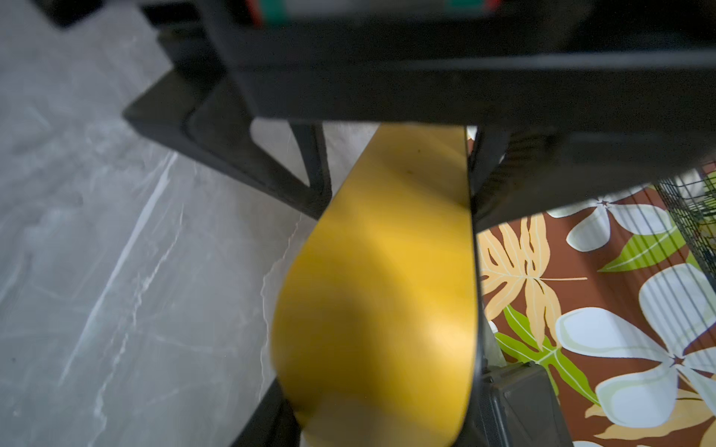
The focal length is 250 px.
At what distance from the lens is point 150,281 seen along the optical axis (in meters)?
0.162

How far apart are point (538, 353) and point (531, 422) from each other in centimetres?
20.8

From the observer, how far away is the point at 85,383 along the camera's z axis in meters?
0.129

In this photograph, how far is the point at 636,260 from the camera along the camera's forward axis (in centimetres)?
37.7

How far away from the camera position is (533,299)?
466 millimetres

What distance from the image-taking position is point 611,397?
0.418 meters

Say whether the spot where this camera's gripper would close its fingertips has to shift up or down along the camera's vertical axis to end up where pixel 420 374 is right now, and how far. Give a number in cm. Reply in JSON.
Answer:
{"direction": "up", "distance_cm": 2.3}

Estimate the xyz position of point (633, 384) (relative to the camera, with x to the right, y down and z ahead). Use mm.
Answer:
(440, 240, 399)

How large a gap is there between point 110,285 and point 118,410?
0.064m

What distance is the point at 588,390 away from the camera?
435 mm

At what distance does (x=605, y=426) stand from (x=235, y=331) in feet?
2.035

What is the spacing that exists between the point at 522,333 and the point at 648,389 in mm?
170

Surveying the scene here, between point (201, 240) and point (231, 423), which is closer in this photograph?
point (231, 423)

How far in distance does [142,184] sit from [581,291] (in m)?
0.599

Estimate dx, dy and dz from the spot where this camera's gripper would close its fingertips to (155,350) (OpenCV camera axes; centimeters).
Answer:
(-12.2, 2.1, 5.6)

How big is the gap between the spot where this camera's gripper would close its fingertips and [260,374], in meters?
0.126

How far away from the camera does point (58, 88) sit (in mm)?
168

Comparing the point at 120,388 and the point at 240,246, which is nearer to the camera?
the point at 120,388

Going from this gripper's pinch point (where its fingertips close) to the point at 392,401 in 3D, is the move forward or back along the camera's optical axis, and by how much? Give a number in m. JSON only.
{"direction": "back", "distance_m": 0.044}

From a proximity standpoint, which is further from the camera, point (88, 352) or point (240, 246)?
point (240, 246)

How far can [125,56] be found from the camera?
0.205 m

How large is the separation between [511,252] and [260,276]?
45.8 cm

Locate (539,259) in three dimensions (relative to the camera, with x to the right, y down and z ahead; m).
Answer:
(0.328, 0.062, 0.451)

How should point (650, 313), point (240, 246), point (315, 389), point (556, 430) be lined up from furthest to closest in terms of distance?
point (650, 313), point (556, 430), point (240, 246), point (315, 389)

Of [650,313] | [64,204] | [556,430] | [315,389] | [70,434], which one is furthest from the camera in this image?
[650,313]

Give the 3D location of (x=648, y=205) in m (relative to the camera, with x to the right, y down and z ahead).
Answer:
(0.421, -0.023, 0.361)

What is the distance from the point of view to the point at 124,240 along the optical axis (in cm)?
16.1
